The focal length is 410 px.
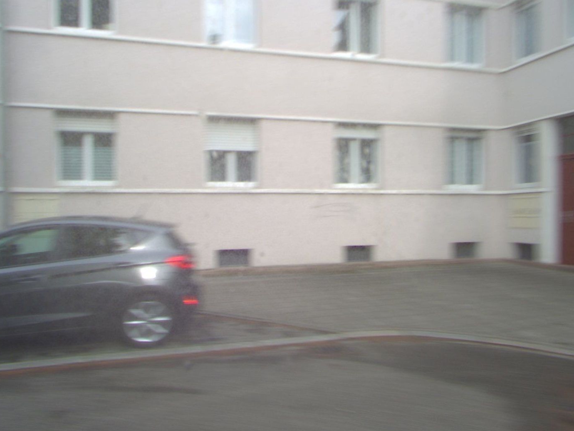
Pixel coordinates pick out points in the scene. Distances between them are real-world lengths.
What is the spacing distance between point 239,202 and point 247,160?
1.14 meters

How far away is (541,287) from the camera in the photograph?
800 centimetres

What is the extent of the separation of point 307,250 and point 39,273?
6184 mm

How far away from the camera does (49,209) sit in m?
7.69

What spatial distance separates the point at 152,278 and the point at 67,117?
5263 millimetres

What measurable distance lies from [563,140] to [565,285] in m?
3.69

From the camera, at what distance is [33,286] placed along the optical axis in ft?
13.4

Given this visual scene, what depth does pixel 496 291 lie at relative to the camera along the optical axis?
761cm

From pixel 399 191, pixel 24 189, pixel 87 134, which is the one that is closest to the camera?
pixel 24 189

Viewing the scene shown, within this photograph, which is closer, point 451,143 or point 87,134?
point 87,134

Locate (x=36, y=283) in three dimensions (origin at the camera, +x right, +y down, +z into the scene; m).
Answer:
(-2.64, 0.69, 4.07)

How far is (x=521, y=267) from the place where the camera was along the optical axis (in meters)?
10.4

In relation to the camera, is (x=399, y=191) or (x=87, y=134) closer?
(x=87, y=134)

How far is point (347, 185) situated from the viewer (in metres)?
9.99

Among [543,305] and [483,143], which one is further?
[483,143]

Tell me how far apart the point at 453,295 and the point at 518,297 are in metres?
1.00

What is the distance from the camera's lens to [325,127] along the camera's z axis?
9.59 metres

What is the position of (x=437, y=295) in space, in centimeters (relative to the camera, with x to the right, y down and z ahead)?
(254, 131, 720)

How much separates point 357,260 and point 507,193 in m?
4.35

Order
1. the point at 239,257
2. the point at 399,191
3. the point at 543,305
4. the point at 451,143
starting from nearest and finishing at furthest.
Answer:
the point at 543,305 < the point at 239,257 < the point at 399,191 < the point at 451,143

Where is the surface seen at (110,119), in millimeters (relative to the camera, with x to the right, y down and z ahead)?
(-3695, -1934, 8224)

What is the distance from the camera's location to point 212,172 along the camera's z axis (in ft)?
30.2

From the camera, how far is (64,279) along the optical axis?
4.19 m
